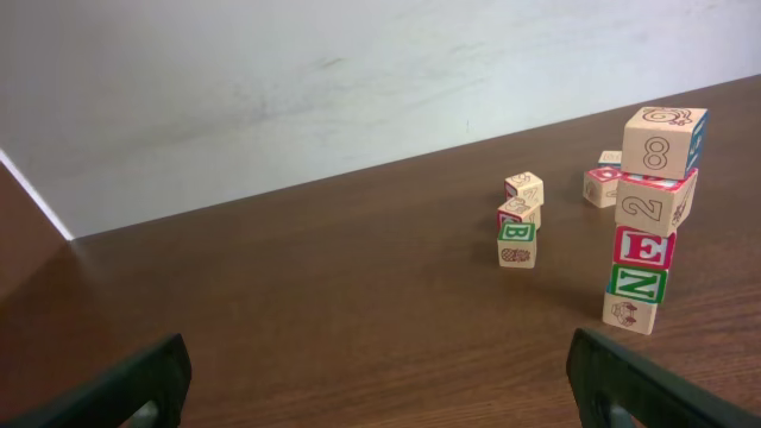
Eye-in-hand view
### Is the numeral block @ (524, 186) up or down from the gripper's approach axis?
down

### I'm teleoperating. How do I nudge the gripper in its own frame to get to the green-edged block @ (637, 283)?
16.7cm right, 7.7cm down and 13.4cm forward

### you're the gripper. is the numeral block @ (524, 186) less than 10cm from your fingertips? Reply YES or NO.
NO

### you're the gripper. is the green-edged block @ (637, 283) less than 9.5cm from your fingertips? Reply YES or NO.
NO

